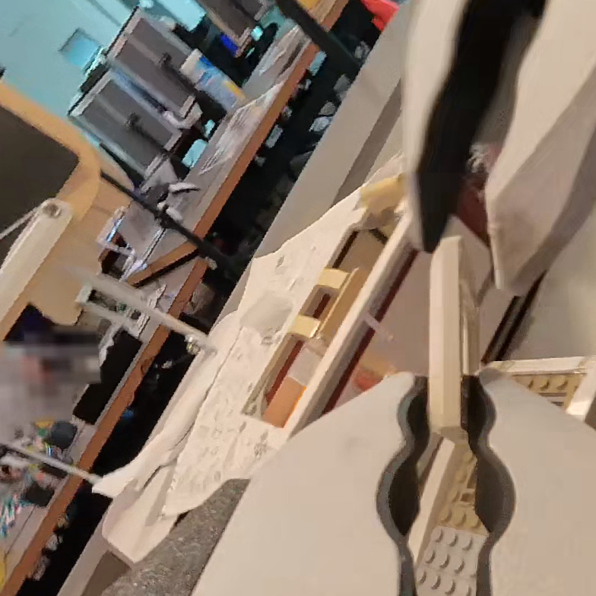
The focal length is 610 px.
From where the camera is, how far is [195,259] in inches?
73.29

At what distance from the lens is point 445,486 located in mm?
217

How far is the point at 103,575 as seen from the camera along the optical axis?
1.638 ft

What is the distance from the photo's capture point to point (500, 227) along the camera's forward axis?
0.129m

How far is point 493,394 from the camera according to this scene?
109 mm
